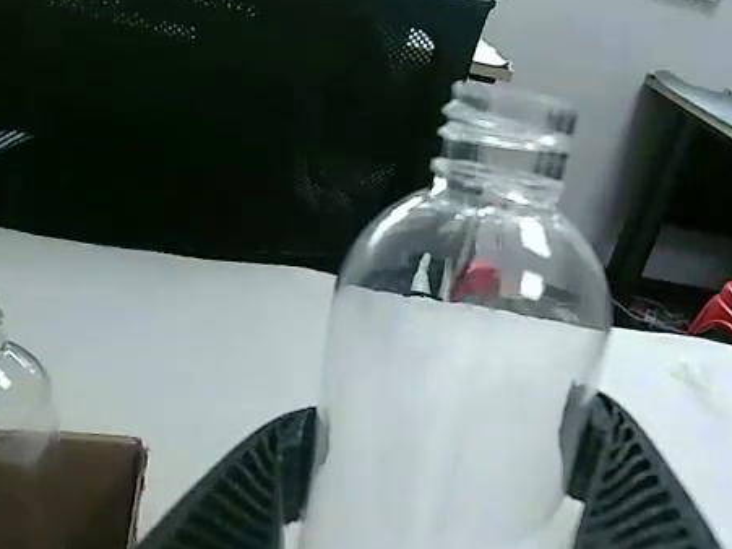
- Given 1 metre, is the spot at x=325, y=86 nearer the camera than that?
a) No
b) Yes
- b
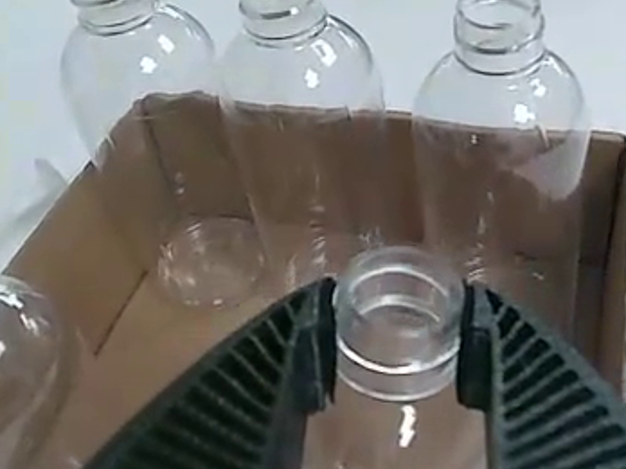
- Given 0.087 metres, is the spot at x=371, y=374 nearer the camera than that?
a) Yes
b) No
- b
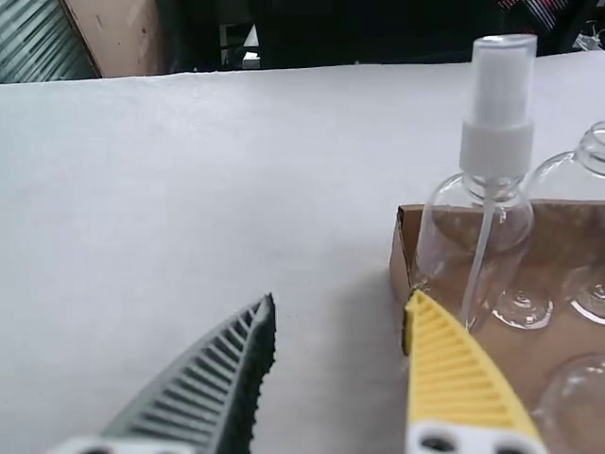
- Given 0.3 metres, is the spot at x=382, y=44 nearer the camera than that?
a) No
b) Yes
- a
